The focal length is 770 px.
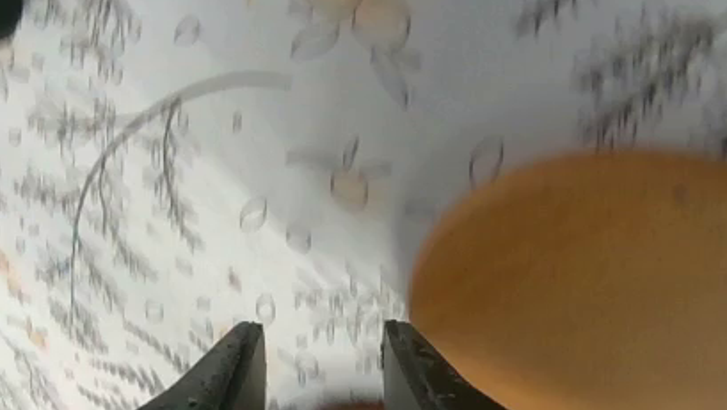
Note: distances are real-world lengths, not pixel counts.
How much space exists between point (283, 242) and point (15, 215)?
0.10 metres

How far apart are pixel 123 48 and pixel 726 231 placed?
0.369 feet

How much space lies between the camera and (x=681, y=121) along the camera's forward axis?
10.8 centimetres

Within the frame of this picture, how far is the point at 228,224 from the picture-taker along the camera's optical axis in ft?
0.56

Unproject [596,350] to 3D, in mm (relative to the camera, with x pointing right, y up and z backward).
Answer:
(40, -25, -132)

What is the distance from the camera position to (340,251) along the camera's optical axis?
160 mm

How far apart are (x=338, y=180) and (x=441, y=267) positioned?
2.6 cm

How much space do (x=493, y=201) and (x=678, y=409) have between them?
0.157 feet

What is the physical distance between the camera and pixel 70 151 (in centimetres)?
18.4

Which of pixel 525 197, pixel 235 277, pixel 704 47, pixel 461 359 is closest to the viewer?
pixel 704 47

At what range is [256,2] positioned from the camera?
0.423ft

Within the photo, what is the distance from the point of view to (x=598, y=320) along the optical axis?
0.13m

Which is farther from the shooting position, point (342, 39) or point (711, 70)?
point (342, 39)

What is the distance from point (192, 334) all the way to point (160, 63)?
91 millimetres

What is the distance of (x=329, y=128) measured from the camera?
0.457 ft

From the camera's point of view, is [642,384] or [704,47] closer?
[704,47]

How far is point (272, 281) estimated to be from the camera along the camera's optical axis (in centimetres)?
17.7

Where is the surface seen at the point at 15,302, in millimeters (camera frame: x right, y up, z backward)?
(-121, -34, -259)

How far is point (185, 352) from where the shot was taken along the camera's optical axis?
22.1 centimetres

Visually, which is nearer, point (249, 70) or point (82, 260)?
point (249, 70)

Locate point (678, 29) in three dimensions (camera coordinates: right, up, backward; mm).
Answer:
(40, 22, -101)

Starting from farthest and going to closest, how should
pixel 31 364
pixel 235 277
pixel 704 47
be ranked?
pixel 31 364
pixel 235 277
pixel 704 47

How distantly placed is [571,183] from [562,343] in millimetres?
33
